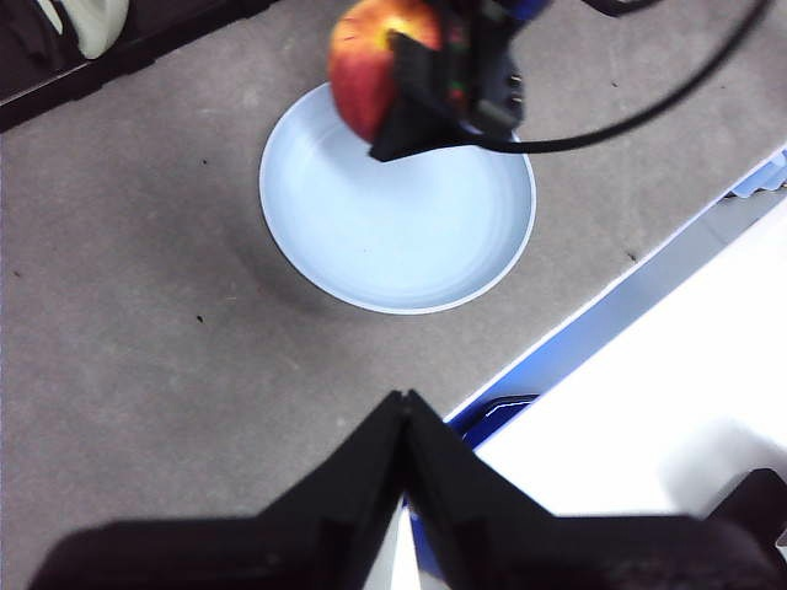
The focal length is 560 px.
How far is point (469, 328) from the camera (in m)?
0.397
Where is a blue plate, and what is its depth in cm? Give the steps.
Position in the image: (413, 234)
Opposite edges: (261, 165), (518, 259)
Size in pixels = √((518 - 261)² + (259 - 165)²) = 274 px
True size ≈ 19.4 cm
Distance from the camera = focal length · true size / size in pixels = 560 · 19.4 / 274 = 39.6 cm
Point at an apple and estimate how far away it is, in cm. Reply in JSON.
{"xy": [362, 54], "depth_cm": 30.7}
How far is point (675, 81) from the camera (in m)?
0.497
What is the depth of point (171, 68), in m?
0.444
